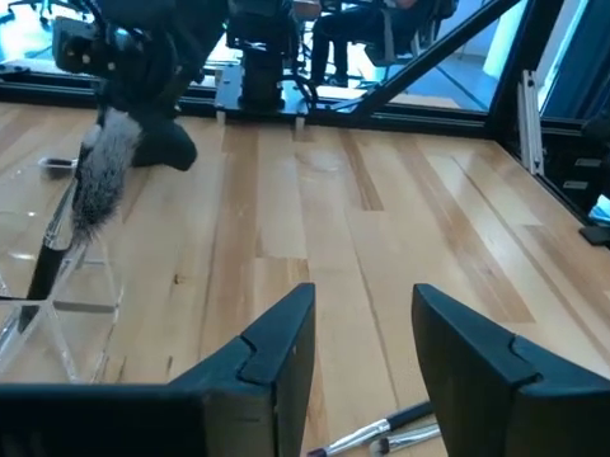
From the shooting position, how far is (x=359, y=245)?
369 millimetres

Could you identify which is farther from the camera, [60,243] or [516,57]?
[516,57]

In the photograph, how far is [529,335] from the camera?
298 millimetres

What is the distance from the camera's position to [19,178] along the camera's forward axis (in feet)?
1.33

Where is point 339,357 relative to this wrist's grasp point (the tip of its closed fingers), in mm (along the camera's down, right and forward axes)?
(65, 7, 160)

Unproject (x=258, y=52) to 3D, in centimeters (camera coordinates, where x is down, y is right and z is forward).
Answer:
(-22.6, -5.9, 53.4)

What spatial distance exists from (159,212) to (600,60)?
286.4 centimetres

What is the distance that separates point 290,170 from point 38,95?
1.141 feet

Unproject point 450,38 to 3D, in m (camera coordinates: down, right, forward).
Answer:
(-0.248, 0.190, 0.525)

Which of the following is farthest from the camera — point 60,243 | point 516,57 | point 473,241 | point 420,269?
point 516,57

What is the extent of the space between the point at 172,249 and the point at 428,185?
293 millimetres

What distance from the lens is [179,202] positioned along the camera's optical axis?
397 millimetres

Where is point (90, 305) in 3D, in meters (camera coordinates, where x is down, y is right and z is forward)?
(0.052, -0.145, 0.287)

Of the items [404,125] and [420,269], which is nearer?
[420,269]

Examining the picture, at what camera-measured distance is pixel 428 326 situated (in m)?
0.09

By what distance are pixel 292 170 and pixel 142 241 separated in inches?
7.40

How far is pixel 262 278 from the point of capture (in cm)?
32.2

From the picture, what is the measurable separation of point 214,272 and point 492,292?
22.8 cm

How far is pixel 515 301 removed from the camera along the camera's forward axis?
0.33 meters

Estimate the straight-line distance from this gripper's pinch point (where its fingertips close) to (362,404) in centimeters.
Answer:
16.0

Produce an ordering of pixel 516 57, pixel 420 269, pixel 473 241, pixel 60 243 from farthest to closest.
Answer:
pixel 516 57 → pixel 473 241 → pixel 420 269 → pixel 60 243

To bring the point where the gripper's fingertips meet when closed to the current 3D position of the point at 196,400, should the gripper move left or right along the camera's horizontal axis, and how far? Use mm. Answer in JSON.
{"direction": "left", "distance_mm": 26}

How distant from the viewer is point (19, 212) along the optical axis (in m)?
0.36

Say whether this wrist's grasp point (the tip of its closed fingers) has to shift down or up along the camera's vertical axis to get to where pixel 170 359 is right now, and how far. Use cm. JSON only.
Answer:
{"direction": "down", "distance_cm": 6.1}

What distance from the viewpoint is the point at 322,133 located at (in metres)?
0.56

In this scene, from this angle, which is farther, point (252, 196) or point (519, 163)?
point (519, 163)

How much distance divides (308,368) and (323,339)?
0.645ft
